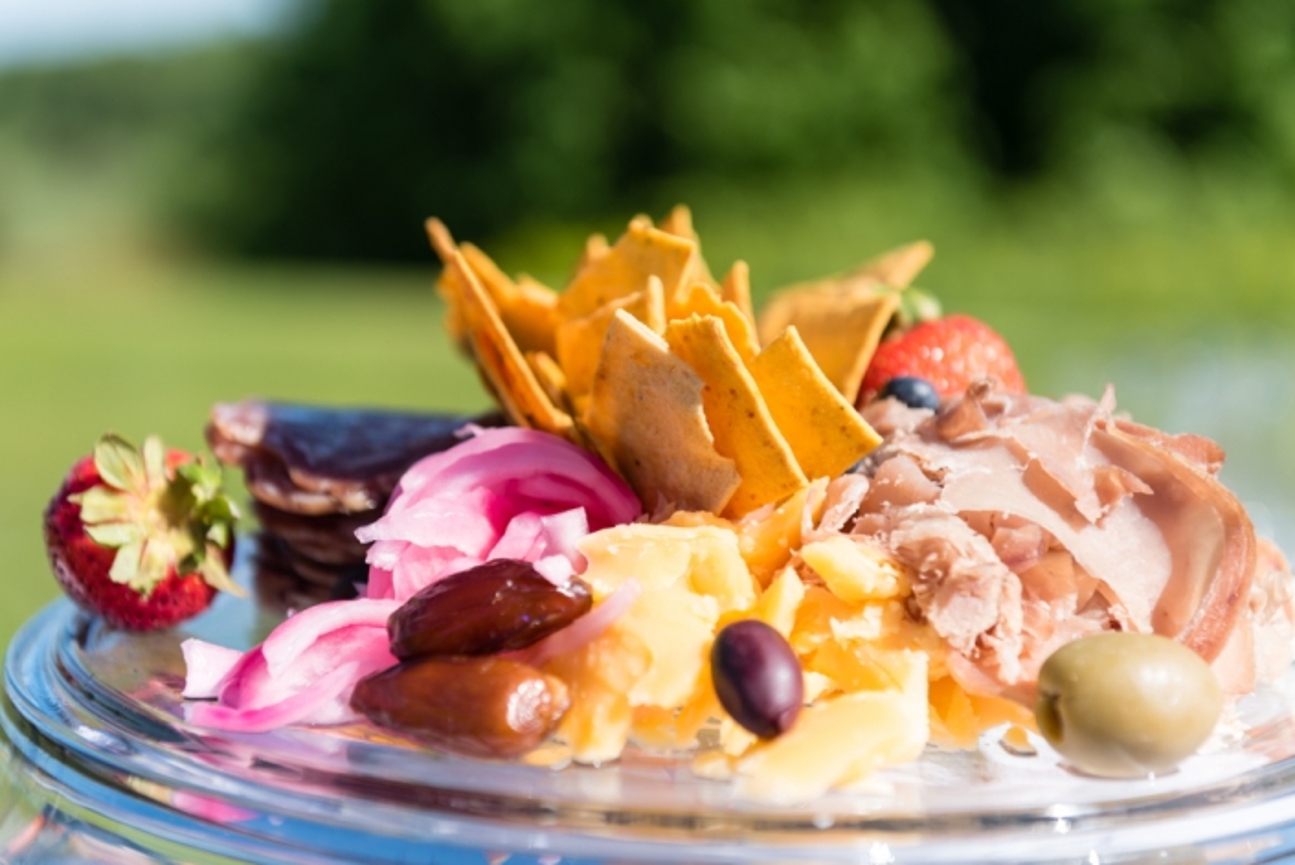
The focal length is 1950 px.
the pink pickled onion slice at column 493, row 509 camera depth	39 cm
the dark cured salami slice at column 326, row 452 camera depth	44 cm
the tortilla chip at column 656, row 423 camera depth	38 cm
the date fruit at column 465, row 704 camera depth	33 cm
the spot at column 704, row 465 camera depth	38 cm
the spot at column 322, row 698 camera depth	34 cm
